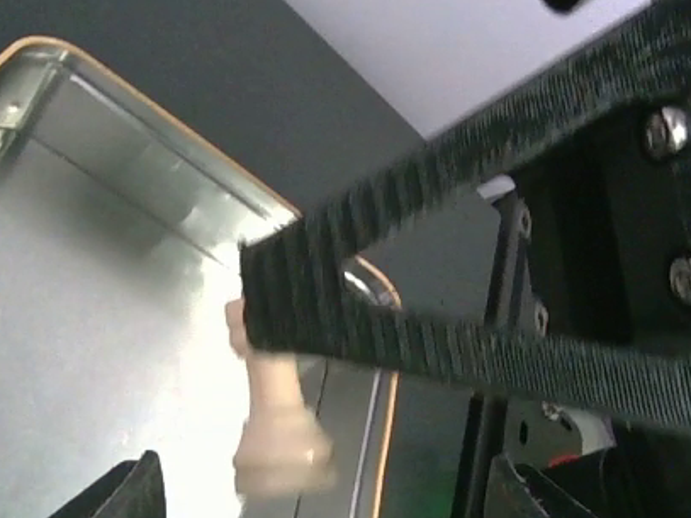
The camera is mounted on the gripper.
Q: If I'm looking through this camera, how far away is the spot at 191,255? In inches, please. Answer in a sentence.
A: The spot at 191,255 lies at roughly 11.7 in from the camera.
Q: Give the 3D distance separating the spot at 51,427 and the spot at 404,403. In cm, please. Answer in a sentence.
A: Going straight from the spot at 51,427 to the spot at 404,403 covers 18.4 cm.
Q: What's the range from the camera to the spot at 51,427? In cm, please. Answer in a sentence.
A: Seen from the camera, the spot at 51,427 lies at a depth of 21.9 cm.
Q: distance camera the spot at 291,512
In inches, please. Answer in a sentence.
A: The distance between the lens and the spot at 291,512 is 10.4 in.
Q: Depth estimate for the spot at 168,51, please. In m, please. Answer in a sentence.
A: In this image, the depth of the spot at 168,51 is roughly 0.364 m.
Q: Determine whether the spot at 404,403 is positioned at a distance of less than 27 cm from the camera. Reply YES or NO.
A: NO.
